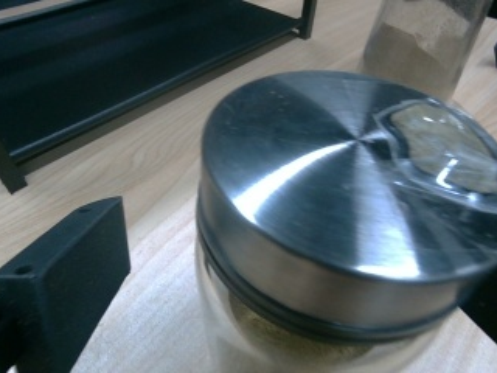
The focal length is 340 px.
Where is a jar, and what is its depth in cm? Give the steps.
Pixel: (424, 33)
Opposite edges: (376, 19), (470, 51)
Apparent span = √((470 - 376)² + (51 - 19)²) = 99 px
Actual span ≈ 4.7 cm
Distance = focal length · actual span / apparent span = 340 · 4.7 / 99 = 16.1 cm
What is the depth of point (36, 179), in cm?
16.2
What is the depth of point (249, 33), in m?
0.263
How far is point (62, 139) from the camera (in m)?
0.167
